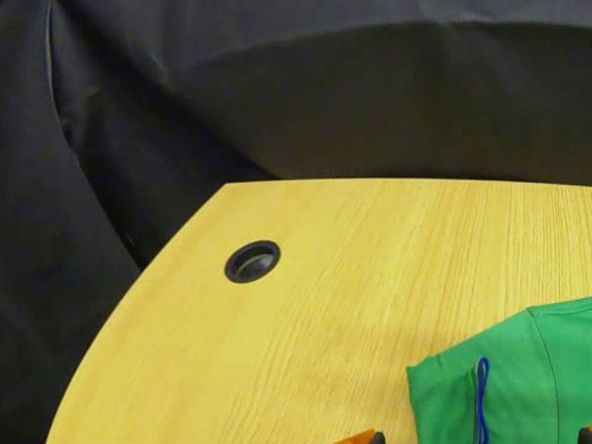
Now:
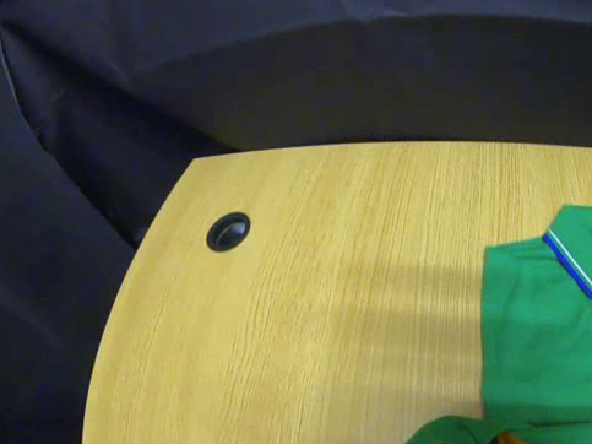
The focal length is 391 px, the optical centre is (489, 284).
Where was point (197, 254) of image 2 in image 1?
[211, 283]
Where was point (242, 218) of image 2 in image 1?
[271, 249]
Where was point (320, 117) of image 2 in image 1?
[377, 141]
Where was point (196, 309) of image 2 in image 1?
[197, 346]
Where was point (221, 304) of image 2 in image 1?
[228, 344]
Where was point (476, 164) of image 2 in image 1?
[556, 206]
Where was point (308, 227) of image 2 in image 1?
[352, 263]
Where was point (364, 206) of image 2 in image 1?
[424, 244]
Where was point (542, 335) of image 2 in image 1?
out of view
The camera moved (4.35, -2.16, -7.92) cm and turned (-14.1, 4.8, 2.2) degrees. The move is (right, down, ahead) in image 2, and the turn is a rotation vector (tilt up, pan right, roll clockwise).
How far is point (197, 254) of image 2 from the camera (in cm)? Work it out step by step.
Same point in image 1: (211, 283)
Lens distortion: too large to triangulate
Estimated depth ≈ 33.0 cm
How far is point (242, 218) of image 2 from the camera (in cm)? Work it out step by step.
Same point in image 1: (271, 249)
Lens distortion: too large to triangulate
Estimated depth ≈ 35.5 cm
